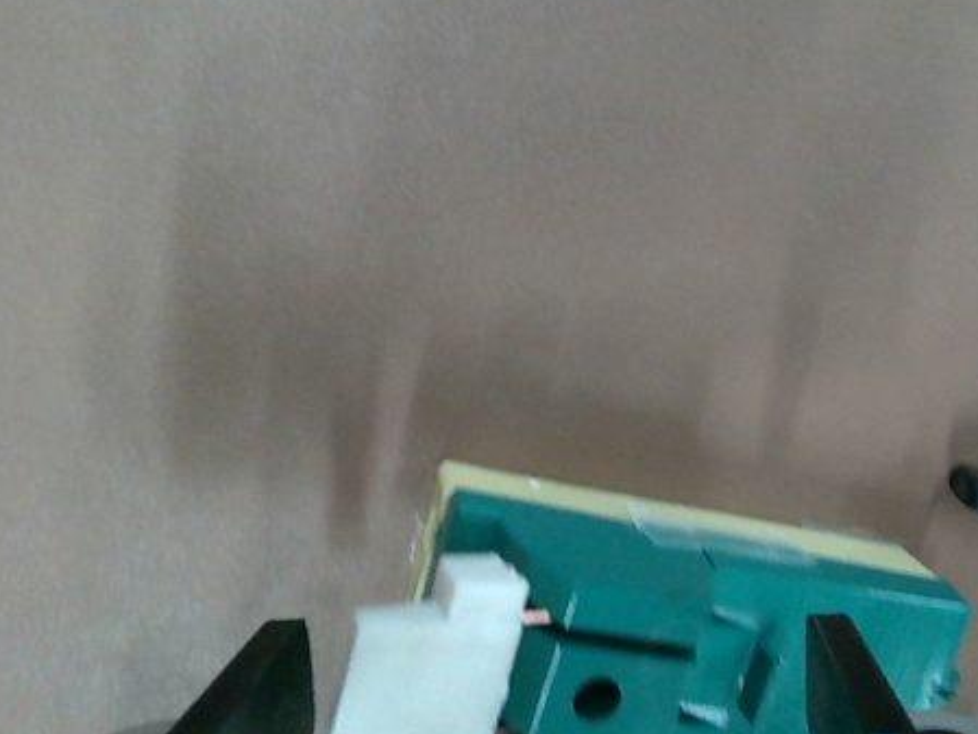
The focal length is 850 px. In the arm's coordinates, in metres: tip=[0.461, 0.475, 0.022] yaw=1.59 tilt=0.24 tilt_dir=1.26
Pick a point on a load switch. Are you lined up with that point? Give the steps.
Load switch: at (665, 658)
Where the gripper would land: (559, 630)
Error right in the image ≈ 0.016 m
Error up in the image ≈ 0.004 m
Image right, in the arm's axes = (cos(yaw), sin(yaw)) = (cos(1.59), sin(1.59)) = (-0.019, 1.000)
Image up, in the arm's axes = (-sin(yaw), cos(yaw)) = (-1.000, -0.019)
Move = error right × image right + error up × image up = 0.016 × (-0.019, 1.000) + 0.004 × (-1.000, -0.019) = (-0.004, 0.016) m
New position = tip + move = (0.461, 0.475) + (-0.004, 0.016) = (0.457, 0.491) m
Length of the move = √((-0.004)² + 0.016²) = 0.016 m
Lined up (within 0.02 m)? 0.016 < 0.02, so yes
